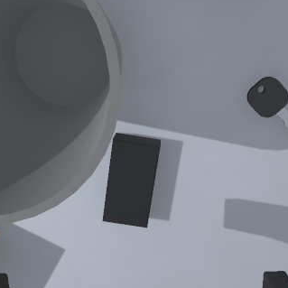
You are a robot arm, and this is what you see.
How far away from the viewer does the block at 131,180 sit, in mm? 219 mm or so.
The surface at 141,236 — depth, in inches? About 9.6 in.
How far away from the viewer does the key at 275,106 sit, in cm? 21.4 cm or so.
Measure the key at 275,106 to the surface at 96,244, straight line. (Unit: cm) Looks like 13.6 cm.
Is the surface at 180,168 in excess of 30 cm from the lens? No
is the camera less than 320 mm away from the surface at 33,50 Yes
